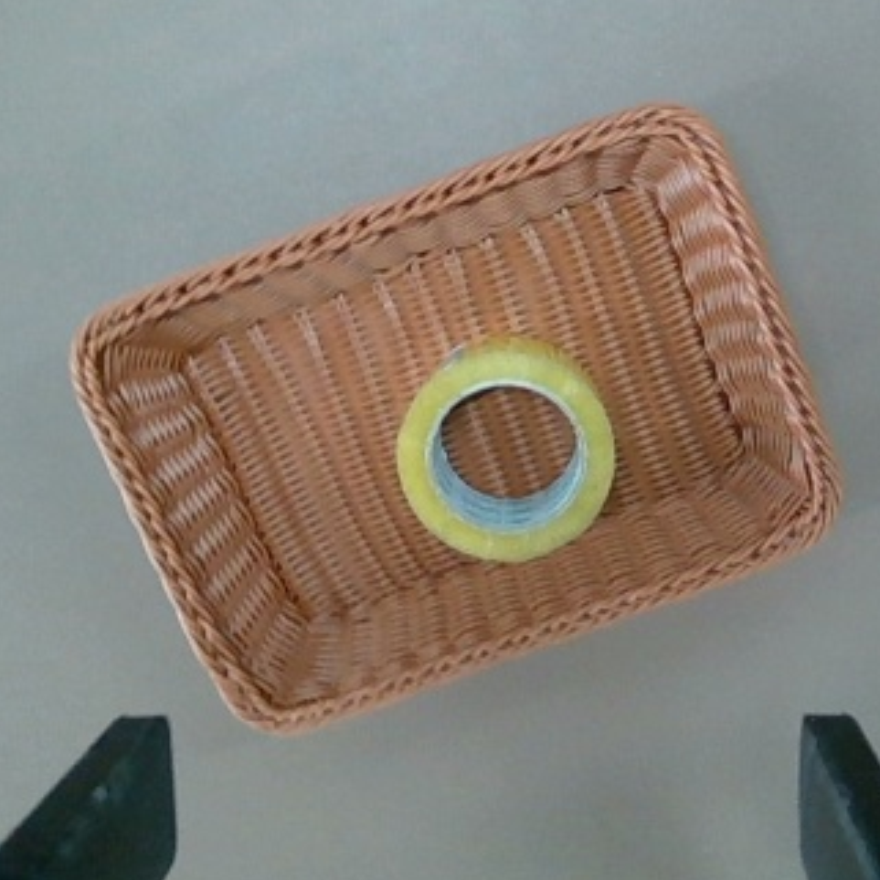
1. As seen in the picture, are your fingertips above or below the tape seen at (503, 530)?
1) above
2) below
2
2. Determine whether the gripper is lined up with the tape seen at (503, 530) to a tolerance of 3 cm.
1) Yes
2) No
2
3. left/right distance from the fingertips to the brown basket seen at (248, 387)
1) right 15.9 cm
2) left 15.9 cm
2
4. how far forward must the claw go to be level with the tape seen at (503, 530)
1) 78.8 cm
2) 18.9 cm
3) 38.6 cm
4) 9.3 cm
3
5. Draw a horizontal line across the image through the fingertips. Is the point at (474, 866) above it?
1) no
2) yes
1
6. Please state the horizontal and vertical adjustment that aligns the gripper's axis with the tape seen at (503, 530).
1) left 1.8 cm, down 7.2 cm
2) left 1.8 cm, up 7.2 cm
1
